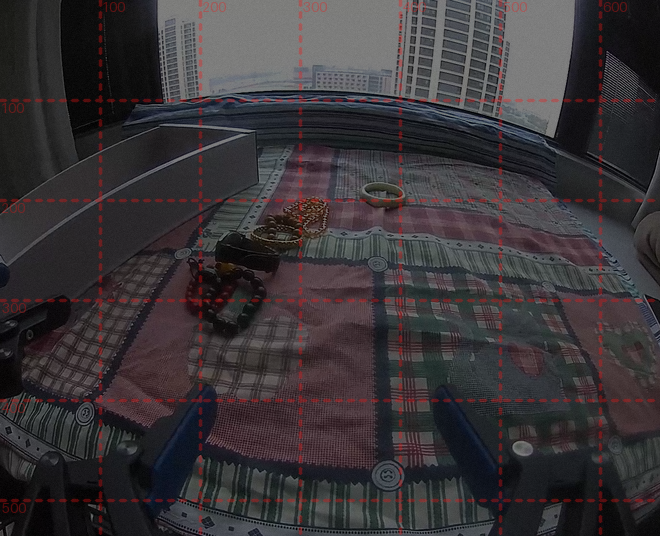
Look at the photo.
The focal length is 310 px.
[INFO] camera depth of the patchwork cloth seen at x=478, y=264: 37 cm
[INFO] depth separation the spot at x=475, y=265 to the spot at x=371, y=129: 30 cm
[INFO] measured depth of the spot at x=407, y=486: 16 cm
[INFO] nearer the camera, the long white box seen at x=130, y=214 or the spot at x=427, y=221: the long white box seen at x=130, y=214
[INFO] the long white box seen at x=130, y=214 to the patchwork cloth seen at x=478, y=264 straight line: 46 cm
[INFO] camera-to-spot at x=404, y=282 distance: 33 cm
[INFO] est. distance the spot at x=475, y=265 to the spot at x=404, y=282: 12 cm
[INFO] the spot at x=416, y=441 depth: 19 cm
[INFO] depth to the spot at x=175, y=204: 39 cm
